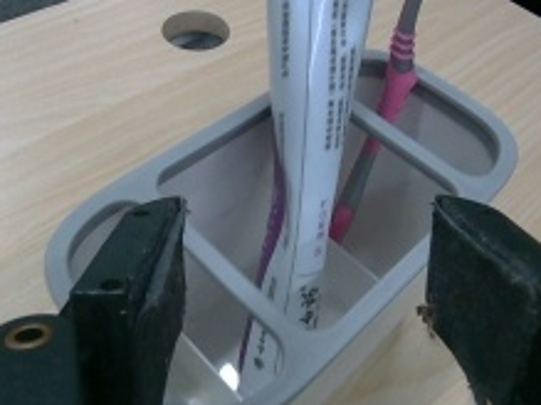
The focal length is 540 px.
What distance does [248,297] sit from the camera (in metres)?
0.137

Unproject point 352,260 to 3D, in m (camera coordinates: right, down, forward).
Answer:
(0.037, 0.026, 0.245)

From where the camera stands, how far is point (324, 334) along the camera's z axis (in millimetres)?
132

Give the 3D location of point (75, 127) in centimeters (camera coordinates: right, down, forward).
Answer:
(-11.8, -4.5, 32.2)

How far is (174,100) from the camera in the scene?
34.6 centimetres

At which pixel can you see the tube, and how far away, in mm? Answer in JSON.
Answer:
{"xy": [317, 87], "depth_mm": 159}

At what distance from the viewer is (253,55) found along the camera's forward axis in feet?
1.254

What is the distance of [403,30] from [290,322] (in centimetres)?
11.2

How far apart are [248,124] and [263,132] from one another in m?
0.010

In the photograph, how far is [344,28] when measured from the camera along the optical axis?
0.156 meters

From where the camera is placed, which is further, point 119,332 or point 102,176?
point 102,176

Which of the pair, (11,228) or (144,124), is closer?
(11,228)

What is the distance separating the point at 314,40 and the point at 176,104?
7.94 inches

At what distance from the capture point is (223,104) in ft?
1.139

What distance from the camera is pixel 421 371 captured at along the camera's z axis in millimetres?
249

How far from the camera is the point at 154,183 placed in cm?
15.7

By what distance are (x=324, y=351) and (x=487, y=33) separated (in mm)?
381

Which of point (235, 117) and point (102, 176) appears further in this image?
point (102, 176)

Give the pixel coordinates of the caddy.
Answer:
(117,208)
